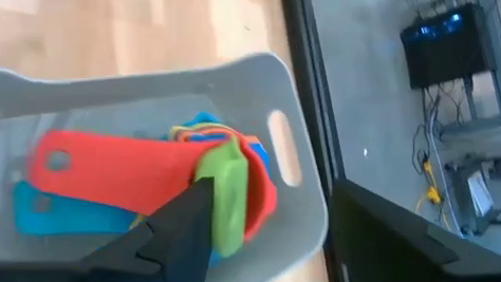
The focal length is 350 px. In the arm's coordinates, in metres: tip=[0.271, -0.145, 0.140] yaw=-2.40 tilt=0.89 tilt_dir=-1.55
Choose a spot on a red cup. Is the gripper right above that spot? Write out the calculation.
Red cup: pixel (129, 169)
Spot straight below the gripper: (107, 205)
Error right in the picture ≈ -0.012 m, ignoring height (the point only appears right of the landing spot because of the viewpoint)
Error up in the picture ≈ 0.015 m
Picture right, in the arm's axes = (cos(yaw), sin(yaw)) = (cos(-2.40), sin(-2.40)) = (-0.737, -0.675)
Picture up, in the arm's axes = (-sin(yaw), cos(yaw)) = (0.675, -0.737)
Move = error right × picture right + error up × picture up = -0.012 × (-0.737, -0.675) + 0.015 × (0.675, -0.737) = (0.019, -0.003) m
Target = tip + move = (0.271, -0.145) + (0.019, -0.003) = (0.290, -0.148) m
Distance to move = √(0.019² + (-0.003)²) = 0.019 m
Lined up (within 0.02 m)? 0.019 < 0.02, so yes
